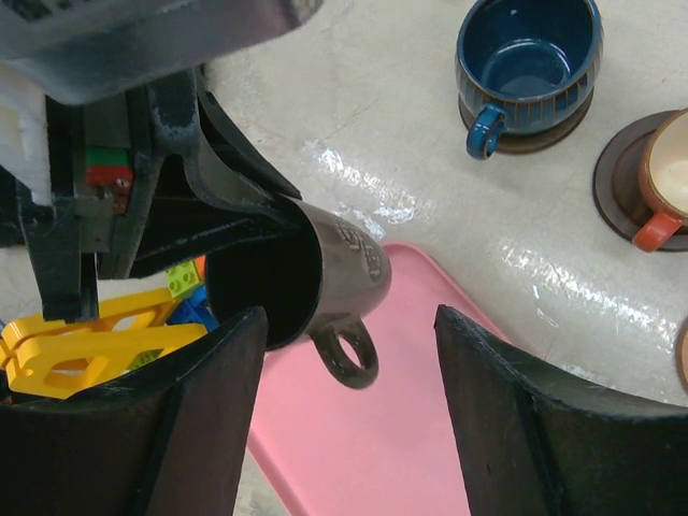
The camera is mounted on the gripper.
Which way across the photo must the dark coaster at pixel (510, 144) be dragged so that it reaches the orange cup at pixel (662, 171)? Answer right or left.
Right.
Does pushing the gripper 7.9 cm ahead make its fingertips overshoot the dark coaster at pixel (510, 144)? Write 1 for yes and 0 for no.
0
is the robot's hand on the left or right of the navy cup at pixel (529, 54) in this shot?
Left.
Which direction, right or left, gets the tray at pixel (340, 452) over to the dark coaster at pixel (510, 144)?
Right.
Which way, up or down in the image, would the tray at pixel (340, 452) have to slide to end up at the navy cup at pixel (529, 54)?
Up.
